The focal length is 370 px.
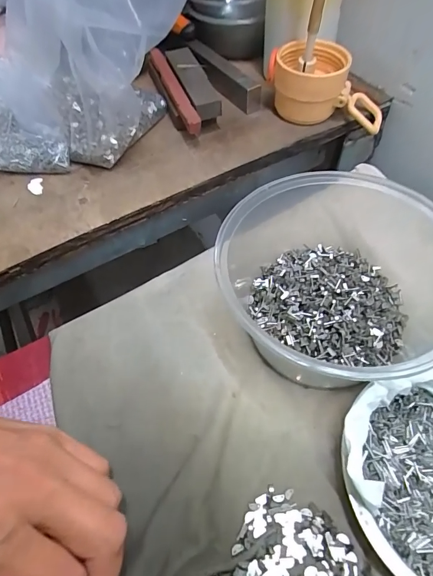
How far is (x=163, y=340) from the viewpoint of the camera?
260mm

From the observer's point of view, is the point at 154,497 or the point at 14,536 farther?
the point at 154,497

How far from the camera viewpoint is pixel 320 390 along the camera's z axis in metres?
0.24

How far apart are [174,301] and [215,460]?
115 millimetres

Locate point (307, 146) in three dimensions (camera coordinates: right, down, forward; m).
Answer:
(0.084, -0.132, 0.344)

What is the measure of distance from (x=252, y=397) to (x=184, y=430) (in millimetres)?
46

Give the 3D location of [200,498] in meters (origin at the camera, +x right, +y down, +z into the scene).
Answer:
(-0.008, 0.112, 0.197)

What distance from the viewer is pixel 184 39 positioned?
0.39 meters

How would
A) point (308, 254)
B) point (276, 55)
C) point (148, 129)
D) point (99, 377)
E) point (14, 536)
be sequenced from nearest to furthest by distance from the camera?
point (14, 536), point (99, 377), point (308, 254), point (276, 55), point (148, 129)

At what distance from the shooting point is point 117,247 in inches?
13.49

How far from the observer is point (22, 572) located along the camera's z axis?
0.445ft

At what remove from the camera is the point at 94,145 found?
0.31 m

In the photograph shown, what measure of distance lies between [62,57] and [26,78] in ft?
0.11

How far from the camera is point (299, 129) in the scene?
33.9cm

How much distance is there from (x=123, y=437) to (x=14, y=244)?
0.552 feet

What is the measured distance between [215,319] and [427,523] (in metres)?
0.16

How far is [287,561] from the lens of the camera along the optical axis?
18.4cm

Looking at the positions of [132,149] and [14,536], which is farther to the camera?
[132,149]

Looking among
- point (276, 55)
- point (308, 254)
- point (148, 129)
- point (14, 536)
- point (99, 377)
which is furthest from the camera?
point (148, 129)

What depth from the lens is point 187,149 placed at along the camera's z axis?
13.30 inches

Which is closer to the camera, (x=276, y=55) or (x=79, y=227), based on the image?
(x=79, y=227)

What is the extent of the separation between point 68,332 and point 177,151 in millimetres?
186

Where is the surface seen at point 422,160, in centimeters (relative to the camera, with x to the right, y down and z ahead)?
(20.4, -12.6, 36.5)
